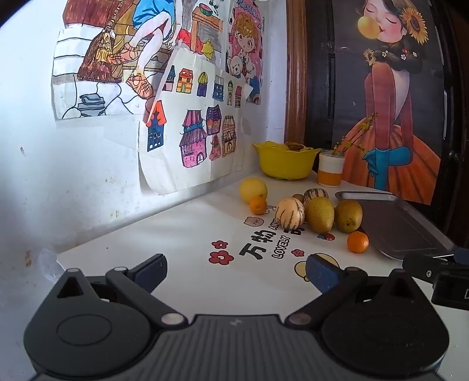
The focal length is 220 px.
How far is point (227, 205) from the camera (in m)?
0.426
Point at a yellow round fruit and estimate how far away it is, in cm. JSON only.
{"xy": [251, 188], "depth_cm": 42.0}
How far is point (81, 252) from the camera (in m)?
0.192
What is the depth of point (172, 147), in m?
0.353
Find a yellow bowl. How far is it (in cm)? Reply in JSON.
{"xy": [279, 161], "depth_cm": 60.1}
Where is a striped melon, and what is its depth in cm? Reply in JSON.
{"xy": [290, 209], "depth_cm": 32.8}
